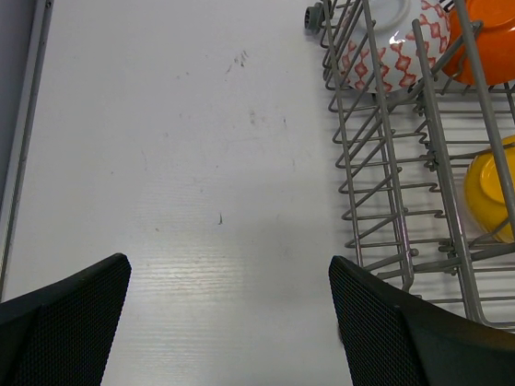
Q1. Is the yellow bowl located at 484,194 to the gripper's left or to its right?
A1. right

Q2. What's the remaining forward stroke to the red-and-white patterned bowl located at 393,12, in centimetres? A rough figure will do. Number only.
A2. 29

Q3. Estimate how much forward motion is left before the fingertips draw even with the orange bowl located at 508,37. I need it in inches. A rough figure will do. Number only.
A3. 11

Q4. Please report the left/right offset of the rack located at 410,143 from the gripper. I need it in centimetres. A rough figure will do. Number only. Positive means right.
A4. 21

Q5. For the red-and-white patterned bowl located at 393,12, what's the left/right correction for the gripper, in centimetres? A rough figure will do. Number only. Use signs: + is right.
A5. 15

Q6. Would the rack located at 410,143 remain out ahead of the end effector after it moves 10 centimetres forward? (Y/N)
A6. Y

